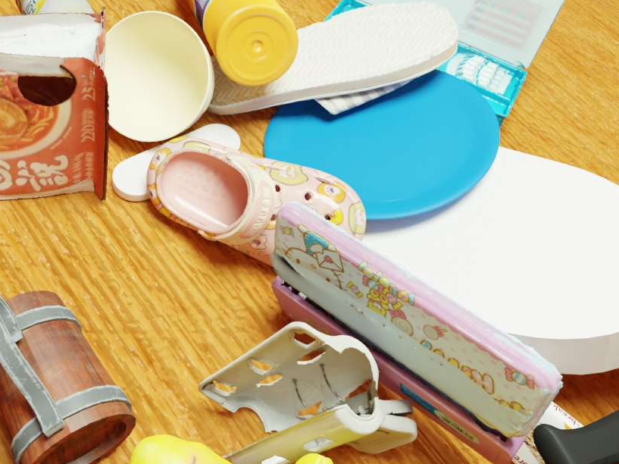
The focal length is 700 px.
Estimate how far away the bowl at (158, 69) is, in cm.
66.9
